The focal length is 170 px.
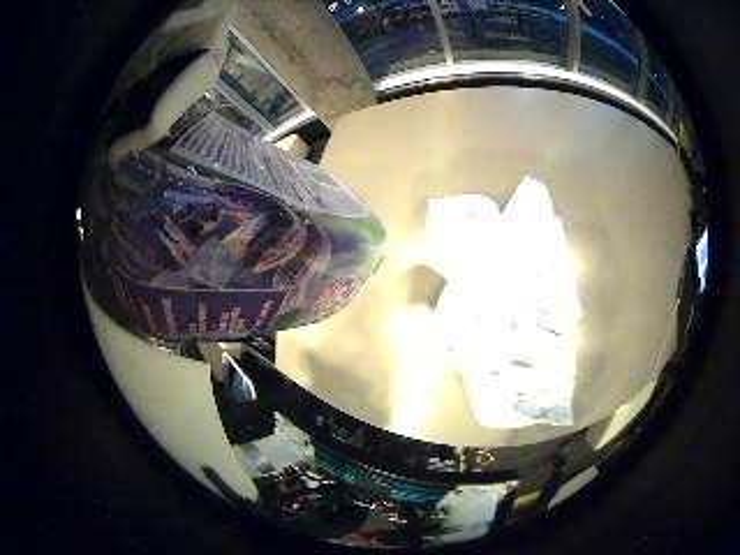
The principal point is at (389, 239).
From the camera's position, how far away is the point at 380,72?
153.7cm

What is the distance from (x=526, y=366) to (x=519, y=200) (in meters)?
0.282

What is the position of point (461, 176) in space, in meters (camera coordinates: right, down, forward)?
(0.147, -0.118, 0.354)

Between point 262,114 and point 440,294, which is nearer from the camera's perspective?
point 440,294

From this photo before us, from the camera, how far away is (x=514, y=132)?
33.7 centimetres

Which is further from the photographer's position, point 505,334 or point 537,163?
point 537,163

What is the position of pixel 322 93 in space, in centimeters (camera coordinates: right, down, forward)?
(-54.1, -105.1, 104.3)

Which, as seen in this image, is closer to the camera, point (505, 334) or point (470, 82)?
point (505, 334)

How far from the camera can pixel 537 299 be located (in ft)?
0.691

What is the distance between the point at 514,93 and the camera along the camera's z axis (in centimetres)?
37.6

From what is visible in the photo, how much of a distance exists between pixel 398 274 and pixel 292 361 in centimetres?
37.8

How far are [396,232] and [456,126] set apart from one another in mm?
328

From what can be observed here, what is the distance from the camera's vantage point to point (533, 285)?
0.697ft

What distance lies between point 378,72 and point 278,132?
1497 millimetres

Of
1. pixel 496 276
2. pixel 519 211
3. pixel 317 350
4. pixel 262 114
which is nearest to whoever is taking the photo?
pixel 496 276

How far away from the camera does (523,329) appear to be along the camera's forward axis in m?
0.196

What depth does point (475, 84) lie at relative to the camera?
1132 mm

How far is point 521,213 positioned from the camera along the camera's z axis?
0.876ft

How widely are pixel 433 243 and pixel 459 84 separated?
1653 millimetres

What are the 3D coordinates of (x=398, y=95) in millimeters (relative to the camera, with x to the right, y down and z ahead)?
(50, -1269, 1371)

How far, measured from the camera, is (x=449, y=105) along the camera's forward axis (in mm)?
441

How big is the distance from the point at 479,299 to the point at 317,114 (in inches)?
66.19

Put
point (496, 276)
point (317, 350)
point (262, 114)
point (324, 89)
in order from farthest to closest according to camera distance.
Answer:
point (262, 114) → point (324, 89) → point (317, 350) → point (496, 276)
